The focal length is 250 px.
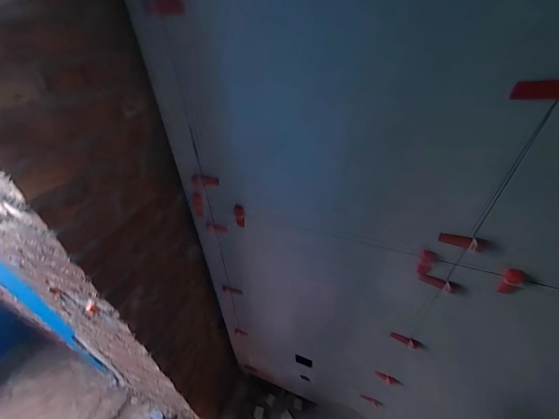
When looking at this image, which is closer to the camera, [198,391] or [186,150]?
[186,150]

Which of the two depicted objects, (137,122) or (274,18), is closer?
(137,122)

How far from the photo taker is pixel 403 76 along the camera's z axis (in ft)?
2.009

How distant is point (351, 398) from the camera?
1.119 m

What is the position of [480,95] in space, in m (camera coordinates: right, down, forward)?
(0.366, -0.207, 0.449)

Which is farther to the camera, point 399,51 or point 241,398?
point 241,398

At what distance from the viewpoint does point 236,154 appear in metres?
0.869

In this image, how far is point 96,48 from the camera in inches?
16.74

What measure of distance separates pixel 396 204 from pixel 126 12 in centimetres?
66.0

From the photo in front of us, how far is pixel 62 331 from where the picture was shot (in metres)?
1.109

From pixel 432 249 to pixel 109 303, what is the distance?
0.723 metres

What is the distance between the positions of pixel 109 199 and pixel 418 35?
2.629ft

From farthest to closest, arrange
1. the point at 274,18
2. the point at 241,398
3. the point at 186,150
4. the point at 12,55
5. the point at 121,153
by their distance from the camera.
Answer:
the point at 241,398, the point at 274,18, the point at 186,150, the point at 121,153, the point at 12,55

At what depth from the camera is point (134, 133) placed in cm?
53.8

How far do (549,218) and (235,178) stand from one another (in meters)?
0.803

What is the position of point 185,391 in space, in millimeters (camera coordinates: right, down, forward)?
(-363, 704, 955)

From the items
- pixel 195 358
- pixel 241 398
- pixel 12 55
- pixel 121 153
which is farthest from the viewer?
pixel 241 398

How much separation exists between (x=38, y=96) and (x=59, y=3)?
138mm

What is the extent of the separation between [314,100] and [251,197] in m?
0.380

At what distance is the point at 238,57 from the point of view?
0.792m

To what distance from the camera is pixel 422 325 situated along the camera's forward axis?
28.31 inches

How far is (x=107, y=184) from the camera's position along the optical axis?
20.03 inches

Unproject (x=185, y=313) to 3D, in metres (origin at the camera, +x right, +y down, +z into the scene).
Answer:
(-0.330, 0.365, 0.870)
